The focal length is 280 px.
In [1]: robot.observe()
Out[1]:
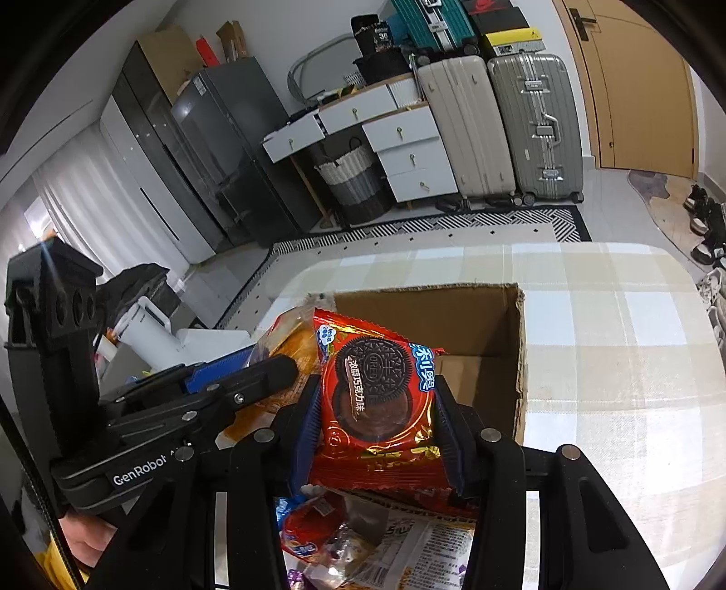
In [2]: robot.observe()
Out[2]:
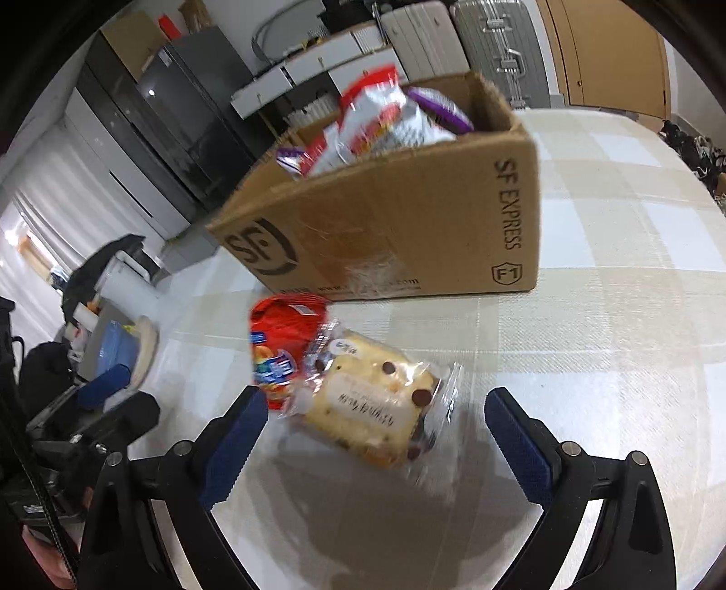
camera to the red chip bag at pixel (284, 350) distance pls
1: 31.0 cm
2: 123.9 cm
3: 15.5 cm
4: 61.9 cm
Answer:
3
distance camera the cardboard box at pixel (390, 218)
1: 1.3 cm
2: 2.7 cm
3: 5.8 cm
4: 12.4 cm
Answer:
4
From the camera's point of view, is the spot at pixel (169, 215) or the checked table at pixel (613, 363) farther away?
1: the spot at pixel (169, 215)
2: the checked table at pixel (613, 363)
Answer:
1
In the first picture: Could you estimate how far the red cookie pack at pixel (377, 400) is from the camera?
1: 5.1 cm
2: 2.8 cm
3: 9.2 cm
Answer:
3
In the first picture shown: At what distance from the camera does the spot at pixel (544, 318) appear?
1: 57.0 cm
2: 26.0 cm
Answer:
2
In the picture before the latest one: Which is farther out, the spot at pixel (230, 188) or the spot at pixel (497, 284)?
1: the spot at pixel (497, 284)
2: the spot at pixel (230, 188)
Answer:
2
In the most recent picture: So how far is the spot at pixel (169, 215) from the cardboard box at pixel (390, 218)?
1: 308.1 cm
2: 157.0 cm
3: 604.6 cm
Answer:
1
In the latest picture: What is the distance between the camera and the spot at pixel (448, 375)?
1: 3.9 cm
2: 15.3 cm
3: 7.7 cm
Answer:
2
